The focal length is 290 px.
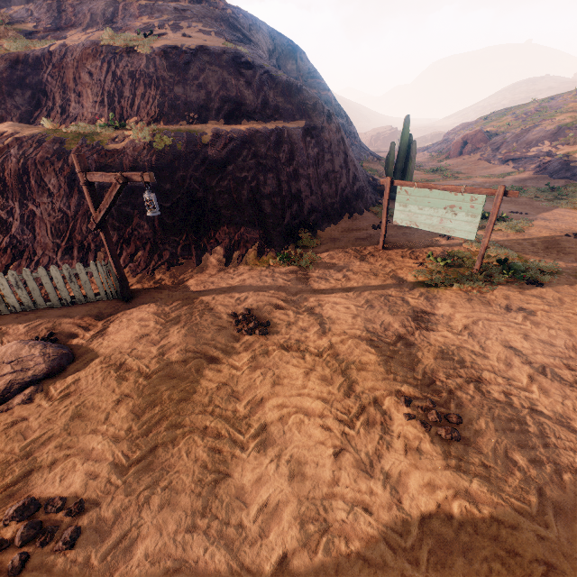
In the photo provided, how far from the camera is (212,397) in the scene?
14.1ft

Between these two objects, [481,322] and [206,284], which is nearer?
[481,322]

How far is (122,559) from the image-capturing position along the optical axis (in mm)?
2678

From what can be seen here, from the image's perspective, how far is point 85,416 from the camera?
4.04m

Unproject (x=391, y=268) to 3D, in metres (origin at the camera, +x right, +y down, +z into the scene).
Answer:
(2.97, -0.58, 8.31)

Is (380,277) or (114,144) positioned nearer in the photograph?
(380,277)

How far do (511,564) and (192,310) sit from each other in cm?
573

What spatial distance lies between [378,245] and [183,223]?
6.35 meters

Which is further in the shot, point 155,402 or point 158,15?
point 158,15

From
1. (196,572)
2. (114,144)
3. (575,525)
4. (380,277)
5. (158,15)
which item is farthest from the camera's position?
(158,15)

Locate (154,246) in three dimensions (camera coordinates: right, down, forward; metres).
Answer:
(-3.77, -1.18, 8.12)

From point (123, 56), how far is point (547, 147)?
30867mm

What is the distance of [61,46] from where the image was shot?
1232 centimetres

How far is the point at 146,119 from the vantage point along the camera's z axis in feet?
35.2

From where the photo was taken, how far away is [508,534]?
2.73m

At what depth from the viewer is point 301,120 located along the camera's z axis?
42.7ft

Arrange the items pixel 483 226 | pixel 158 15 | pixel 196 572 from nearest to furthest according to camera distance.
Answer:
pixel 196 572 → pixel 483 226 → pixel 158 15

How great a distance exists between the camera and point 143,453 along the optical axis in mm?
3553

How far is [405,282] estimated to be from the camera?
24.6ft

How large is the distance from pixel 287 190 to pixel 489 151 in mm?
30004

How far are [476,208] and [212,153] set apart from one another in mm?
7839

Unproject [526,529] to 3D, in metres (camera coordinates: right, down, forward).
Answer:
(2.29, 2.32, 2.78)

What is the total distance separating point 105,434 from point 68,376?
59.4 inches
